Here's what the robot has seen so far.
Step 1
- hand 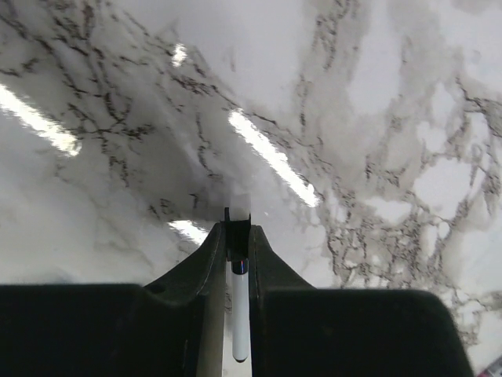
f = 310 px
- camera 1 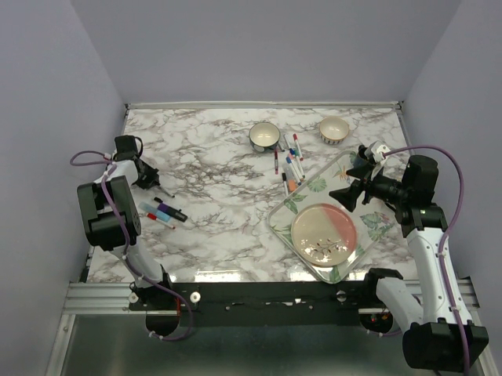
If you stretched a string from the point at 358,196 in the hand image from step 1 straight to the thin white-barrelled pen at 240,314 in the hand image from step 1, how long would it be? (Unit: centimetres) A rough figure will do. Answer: 10 centimetres.
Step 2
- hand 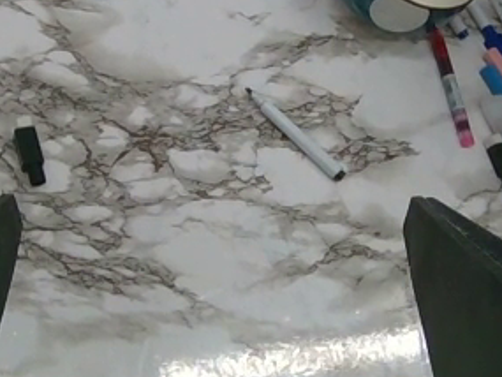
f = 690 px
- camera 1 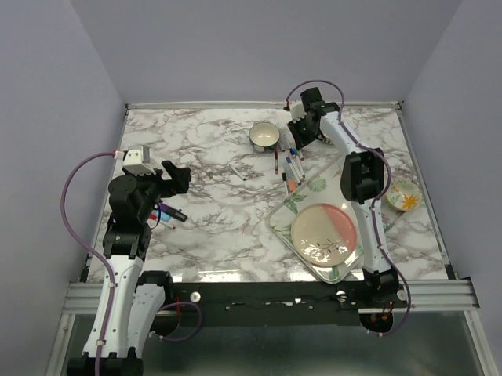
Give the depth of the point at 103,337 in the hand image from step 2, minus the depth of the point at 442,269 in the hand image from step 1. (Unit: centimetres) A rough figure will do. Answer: 13 centimetres.
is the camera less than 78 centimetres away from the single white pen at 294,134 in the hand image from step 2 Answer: Yes.
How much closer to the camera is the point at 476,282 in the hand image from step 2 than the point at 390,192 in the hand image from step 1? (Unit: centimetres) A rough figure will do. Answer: 8 centimetres.
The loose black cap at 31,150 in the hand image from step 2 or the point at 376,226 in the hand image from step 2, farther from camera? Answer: The point at 376,226 in the hand image from step 2.
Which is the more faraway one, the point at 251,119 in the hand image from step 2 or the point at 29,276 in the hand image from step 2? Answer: The point at 251,119 in the hand image from step 2.
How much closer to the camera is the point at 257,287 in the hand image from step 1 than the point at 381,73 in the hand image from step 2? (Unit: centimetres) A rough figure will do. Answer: 44 centimetres.
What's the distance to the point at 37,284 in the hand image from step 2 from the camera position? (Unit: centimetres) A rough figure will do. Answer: 37 centimetres.
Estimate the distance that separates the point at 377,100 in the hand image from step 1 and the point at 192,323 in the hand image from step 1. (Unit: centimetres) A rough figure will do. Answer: 14 centimetres.
